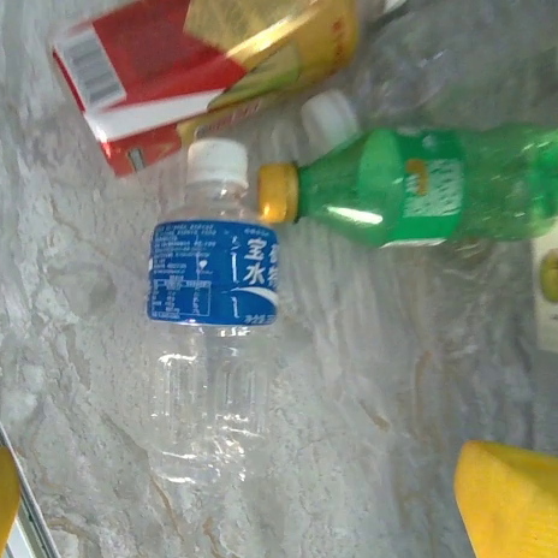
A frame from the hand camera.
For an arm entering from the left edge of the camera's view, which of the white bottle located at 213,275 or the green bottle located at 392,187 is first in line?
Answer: The white bottle.
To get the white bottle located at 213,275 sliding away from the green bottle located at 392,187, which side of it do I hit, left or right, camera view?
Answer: Right.
